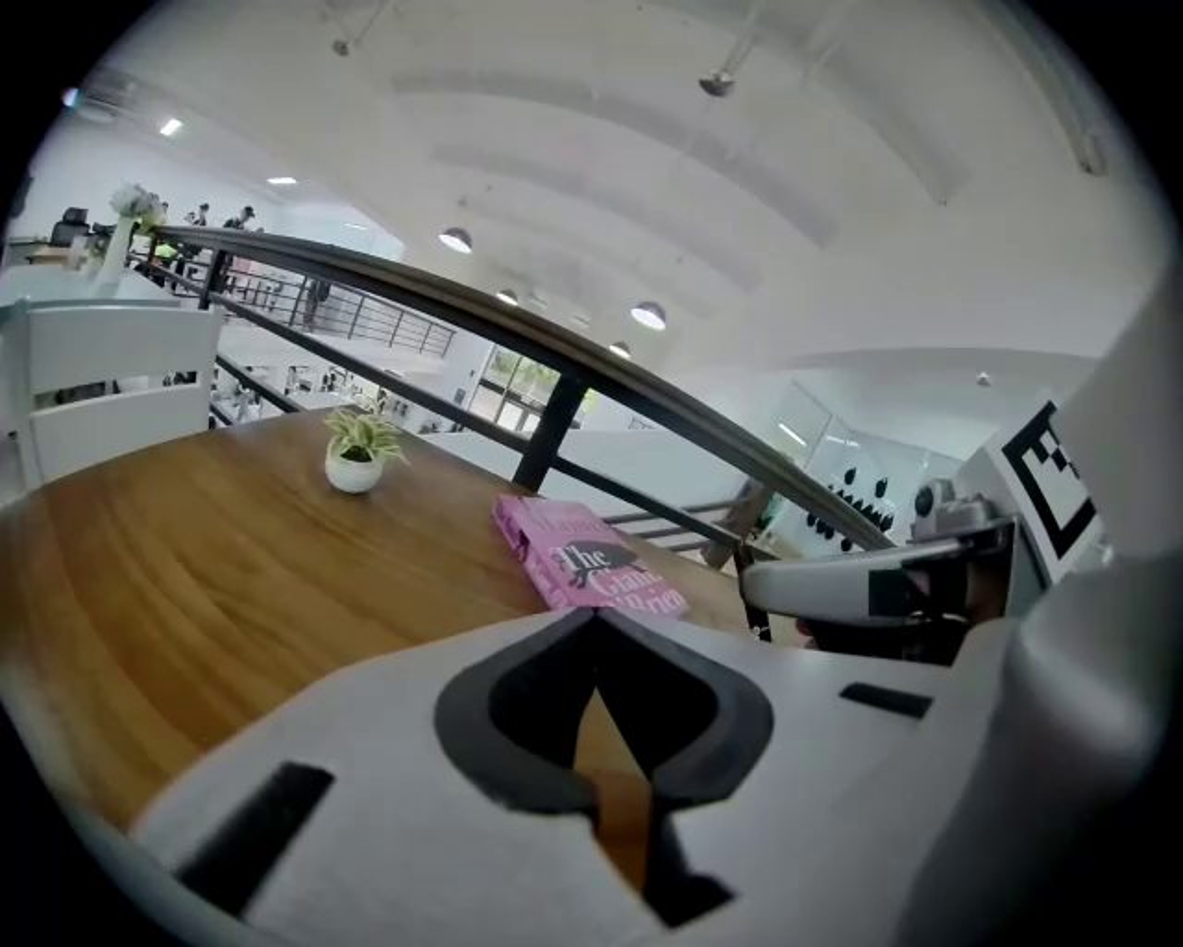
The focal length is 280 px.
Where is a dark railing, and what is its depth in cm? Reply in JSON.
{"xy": [585, 367], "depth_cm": 49.4}
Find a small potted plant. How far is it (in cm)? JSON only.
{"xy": [363, 442], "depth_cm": 23.7}
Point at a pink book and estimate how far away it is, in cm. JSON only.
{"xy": [573, 557], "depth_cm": 30.5}
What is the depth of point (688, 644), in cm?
7.7
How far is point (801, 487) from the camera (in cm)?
57.7
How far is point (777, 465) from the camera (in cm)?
55.7
